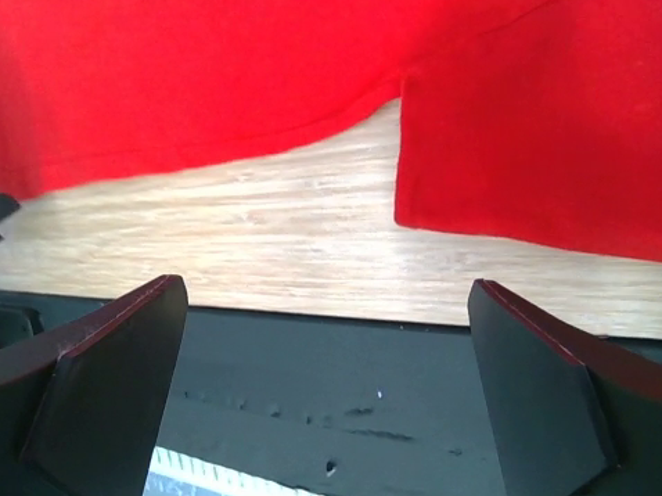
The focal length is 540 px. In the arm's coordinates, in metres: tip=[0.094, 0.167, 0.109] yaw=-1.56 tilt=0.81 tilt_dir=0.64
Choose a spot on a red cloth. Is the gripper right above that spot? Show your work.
Red cloth: at (576, 47)
Going straight down, the gripper lands at: (452, 223)
Gap right in the picture ≈ 0.043 m
Gap up in the picture ≈ 0.071 m
Picture right, in the arm's axes = (cos(yaw), sin(yaw)) = (cos(-1.56), sin(-1.56)) = (0.011, -1.000)
Picture up, in the arm's axes = (-sin(yaw), cos(yaw)) = (1.000, 0.011)
Move = gap right * picture right + gap up * picture up = 0.043 * (0.011, -1.000) + 0.071 * (1.000, 0.011) = (0.071, -0.042) m
New position = tip + move = (0.094, 0.167) + (0.071, -0.042) = (0.165, 0.125) m
Length of the move = sqrt(0.071^2 + (-0.042)^2) = 0.082 m
Lined up (within 0.02 m)? 0.082 >= 0.02, so no
